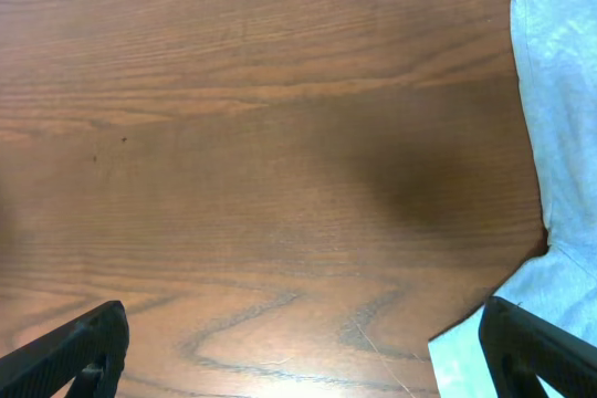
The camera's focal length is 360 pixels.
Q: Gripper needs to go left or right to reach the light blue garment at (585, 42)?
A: Right.
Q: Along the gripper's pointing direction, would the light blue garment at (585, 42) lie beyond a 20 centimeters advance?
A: Yep.
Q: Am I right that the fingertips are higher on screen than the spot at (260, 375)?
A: Yep.
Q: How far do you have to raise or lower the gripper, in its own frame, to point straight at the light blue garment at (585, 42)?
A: Up by 6.6 centimeters.
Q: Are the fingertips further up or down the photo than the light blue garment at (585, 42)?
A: Down.
